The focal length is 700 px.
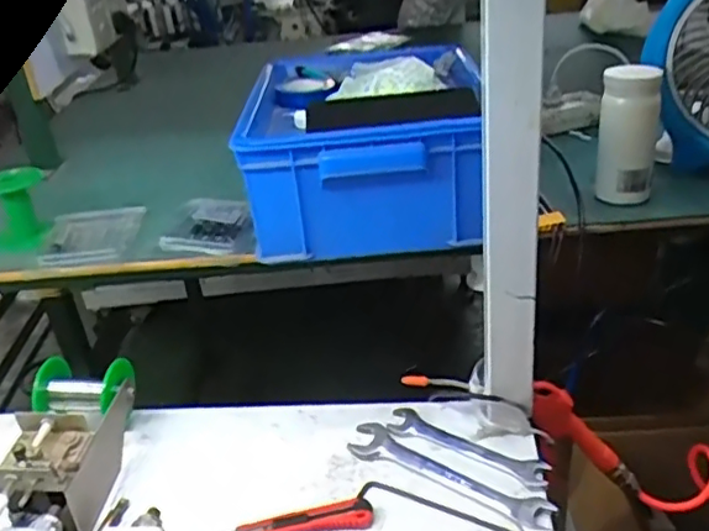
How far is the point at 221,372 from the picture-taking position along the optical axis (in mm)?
1494

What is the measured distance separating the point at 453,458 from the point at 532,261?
198 millimetres

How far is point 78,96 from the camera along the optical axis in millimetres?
1284

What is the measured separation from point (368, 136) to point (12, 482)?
0.404 meters

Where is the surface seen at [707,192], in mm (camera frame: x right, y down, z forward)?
(370, -77, 733)

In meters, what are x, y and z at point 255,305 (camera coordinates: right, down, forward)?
(-0.199, 0.080, 1.398)

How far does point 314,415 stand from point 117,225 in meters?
0.310

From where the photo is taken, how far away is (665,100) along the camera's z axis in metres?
0.737

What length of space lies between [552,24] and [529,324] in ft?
3.824

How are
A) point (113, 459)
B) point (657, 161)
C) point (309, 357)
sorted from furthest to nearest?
point (309, 357) > point (657, 161) > point (113, 459)

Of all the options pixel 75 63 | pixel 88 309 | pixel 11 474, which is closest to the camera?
pixel 11 474

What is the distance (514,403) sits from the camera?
64.2cm

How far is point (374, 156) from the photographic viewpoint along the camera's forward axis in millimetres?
621

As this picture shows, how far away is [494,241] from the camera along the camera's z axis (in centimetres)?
55.9

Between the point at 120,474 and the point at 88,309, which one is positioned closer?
the point at 120,474

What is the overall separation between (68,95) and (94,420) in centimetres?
82.6

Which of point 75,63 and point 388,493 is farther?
point 75,63

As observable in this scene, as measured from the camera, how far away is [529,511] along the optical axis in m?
0.571

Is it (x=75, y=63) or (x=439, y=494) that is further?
(x=75, y=63)

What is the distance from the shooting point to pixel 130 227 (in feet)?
2.552

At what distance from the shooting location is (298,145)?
624 mm

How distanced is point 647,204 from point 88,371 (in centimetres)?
75.6

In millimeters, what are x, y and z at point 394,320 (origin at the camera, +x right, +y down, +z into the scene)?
(69, 94, 1201)
